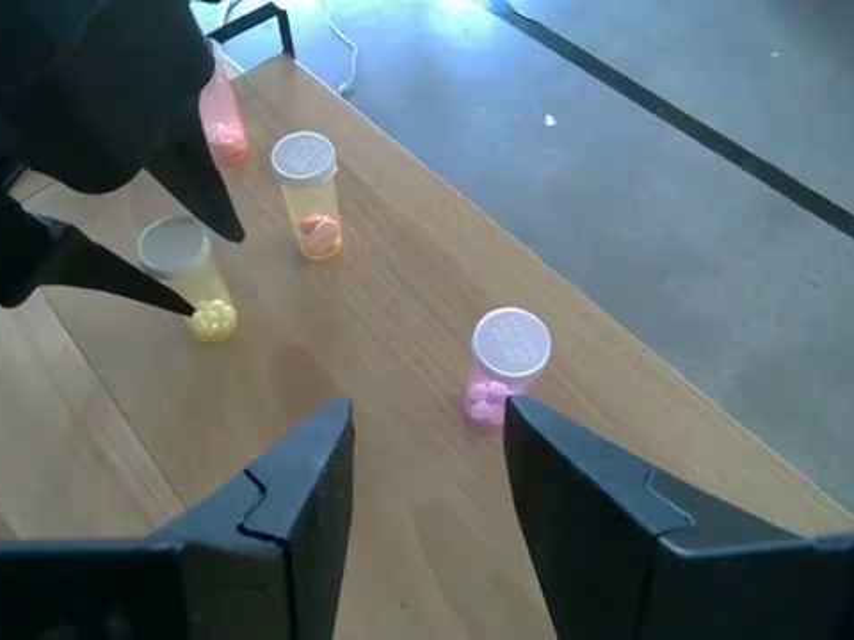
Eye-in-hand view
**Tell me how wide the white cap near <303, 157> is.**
The white cap near <303, 157> is approximately 0.027 m in width.

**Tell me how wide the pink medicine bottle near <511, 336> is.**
The pink medicine bottle near <511, 336> is approximately 0.022 m in width.

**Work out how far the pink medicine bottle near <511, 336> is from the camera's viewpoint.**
Seen from the camera, the pink medicine bottle near <511, 336> lies at a depth of 0.198 m.

